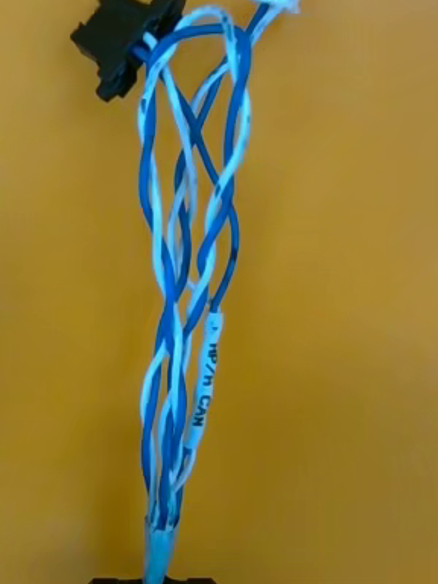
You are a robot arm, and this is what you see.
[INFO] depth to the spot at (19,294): 9.4 centimetres
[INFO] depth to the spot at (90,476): 10.6 centimetres
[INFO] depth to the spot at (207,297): 9.6 centimetres
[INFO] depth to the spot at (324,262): 9.7 centimetres
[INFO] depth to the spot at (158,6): 8.0 centimetres
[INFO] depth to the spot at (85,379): 10.0 centimetres
